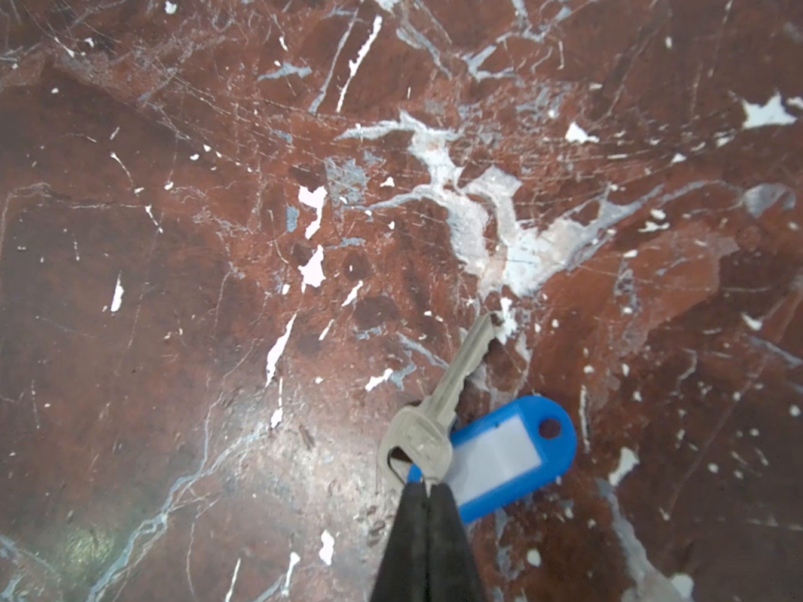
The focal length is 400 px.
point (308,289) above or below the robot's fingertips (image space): Above.
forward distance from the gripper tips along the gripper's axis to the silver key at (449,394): 2.7 centimetres.
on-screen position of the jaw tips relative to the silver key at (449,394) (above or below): Below.
